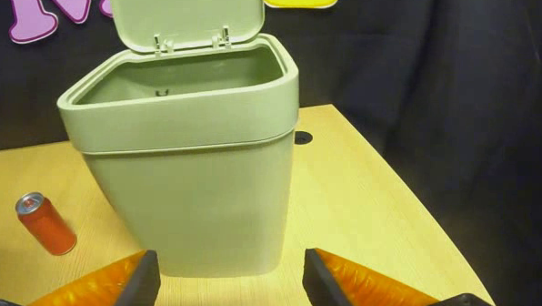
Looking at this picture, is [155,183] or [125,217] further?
[125,217]

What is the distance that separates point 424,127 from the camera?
72.8 cm

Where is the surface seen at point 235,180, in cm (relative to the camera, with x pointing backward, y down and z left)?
(-23.6, 2.6, 2.9)

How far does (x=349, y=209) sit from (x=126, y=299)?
41.1 cm

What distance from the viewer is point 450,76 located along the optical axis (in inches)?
23.80

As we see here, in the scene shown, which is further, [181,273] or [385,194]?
[385,194]

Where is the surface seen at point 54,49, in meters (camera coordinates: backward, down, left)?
(-0.422, -0.228, 0.419)

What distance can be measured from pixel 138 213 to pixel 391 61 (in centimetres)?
67.9

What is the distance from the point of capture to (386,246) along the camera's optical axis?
38.9cm

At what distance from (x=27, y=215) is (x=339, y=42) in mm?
696

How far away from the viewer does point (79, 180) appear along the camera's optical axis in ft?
1.693

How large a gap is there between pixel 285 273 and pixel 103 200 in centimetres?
35.8

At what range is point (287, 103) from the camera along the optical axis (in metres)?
0.209

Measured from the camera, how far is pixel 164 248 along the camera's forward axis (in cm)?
29.7

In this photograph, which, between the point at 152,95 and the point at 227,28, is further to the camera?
the point at 152,95

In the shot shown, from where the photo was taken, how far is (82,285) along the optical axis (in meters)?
0.092

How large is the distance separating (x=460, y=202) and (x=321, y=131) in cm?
48.0

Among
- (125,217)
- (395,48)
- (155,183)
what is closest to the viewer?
(155,183)

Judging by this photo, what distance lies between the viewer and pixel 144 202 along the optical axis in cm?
24.4

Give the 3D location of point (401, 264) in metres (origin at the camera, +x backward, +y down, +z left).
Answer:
(-0.358, 0.179, -0.190)

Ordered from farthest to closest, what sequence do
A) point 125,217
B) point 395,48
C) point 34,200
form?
point 395,48
point 34,200
point 125,217

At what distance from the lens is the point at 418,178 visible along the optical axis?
2.601ft

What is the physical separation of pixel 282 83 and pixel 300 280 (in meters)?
0.288
